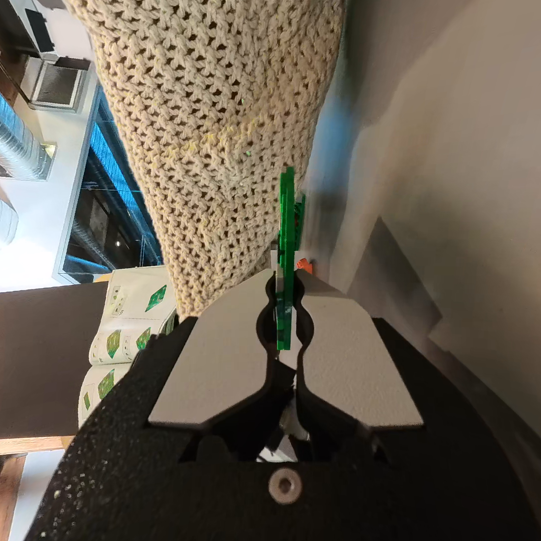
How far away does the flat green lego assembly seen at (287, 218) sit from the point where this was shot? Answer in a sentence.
The camera sees the flat green lego assembly seen at (287, 218) at a depth of 10.8 centimeters.
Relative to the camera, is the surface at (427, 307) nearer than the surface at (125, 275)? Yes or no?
Yes
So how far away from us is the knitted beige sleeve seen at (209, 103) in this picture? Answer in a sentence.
The camera sees the knitted beige sleeve seen at (209, 103) at a depth of 14.6 centimeters.
